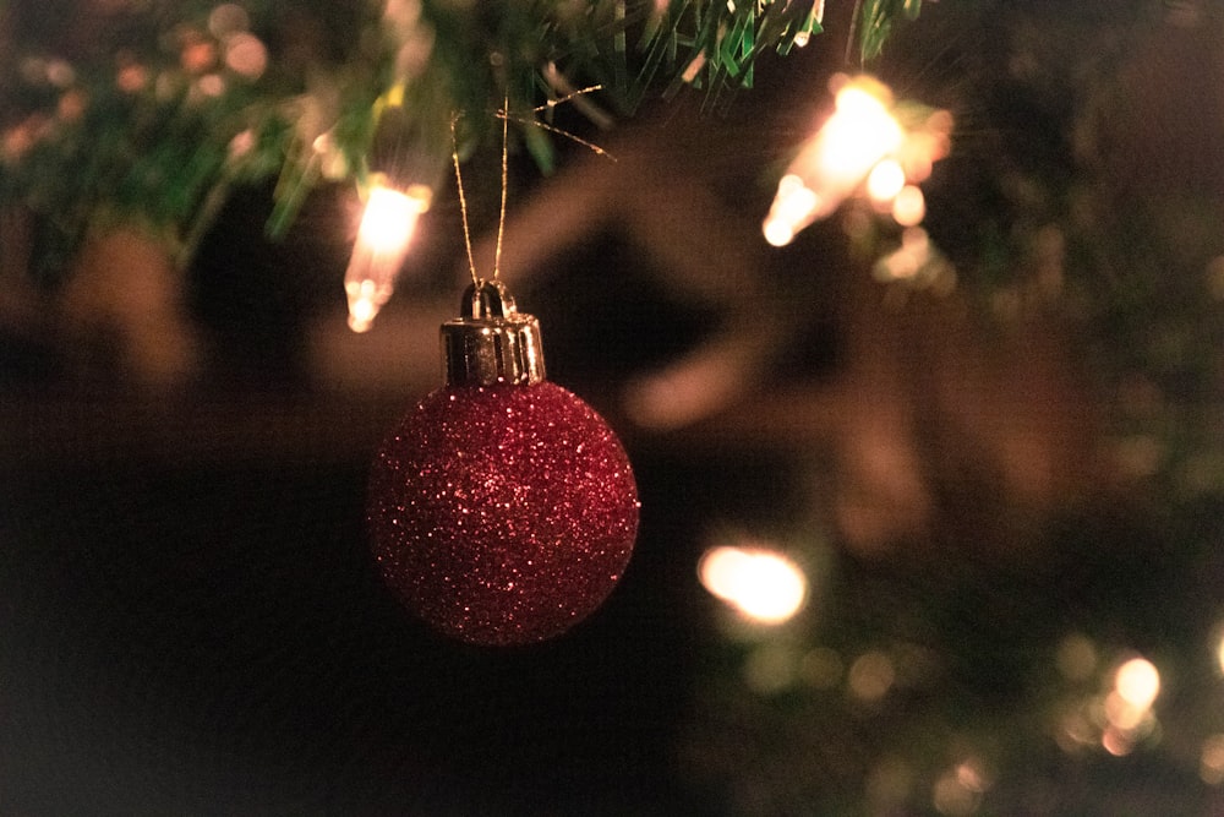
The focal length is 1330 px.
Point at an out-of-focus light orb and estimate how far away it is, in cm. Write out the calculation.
Pixel: (381, 249)
Opposite edges: (353, 330), (413, 185)
Apparent size = √((413 - 353)² + (330 - 185)²) = 157 px
Physical size ≈ 2.0 cm
Distance = focal length · physical size / apparent size = 1330 · 2.0 / 157 = 16.9 cm
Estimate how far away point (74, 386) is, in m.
0.181
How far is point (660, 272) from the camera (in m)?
0.186
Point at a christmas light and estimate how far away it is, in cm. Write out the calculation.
Pixel: (861, 161)
Opposite edges: (763, 227), (946, 112)
Apparent size = √((946 - 763)² + (227 - 112)²) = 216 px
Physical size ≈ 2.7 cm
Distance = focal length · physical size / apparent size = 1330 · 2.7 / 216 = 16.6 cm
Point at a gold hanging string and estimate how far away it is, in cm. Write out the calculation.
Pixel: (503, 189)
Opposite edges: (496, 279), (508, 96)
Apparent size = √((508 - 496)² + (279 - 96)²) = 183 px
Physical size ≈ 1.8 cm
Distance = focal length · physical size / apparent size = 1330 · 1.8 / 183 = 13.1 cm
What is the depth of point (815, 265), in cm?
18.3
